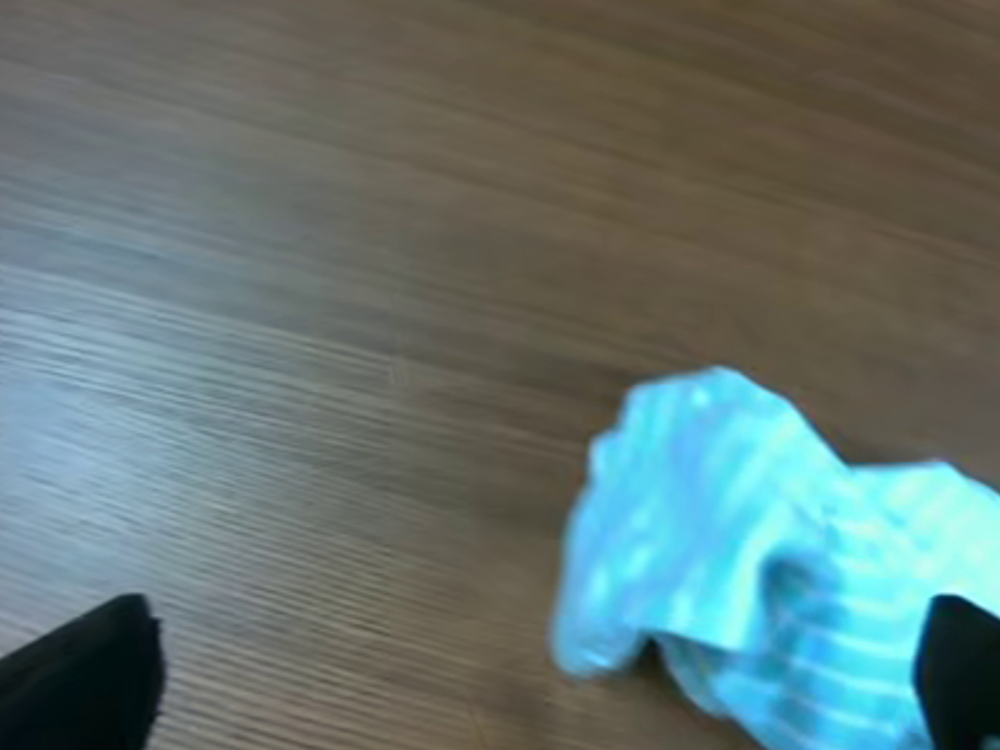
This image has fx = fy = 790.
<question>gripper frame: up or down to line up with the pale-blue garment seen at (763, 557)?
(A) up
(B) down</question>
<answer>B</answer>
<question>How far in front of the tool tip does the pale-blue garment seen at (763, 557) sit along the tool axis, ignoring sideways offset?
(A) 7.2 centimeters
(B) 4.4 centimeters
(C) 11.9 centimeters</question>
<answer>A</answer>
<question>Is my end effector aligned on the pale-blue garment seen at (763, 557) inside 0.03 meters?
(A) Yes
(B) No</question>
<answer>B</answer>
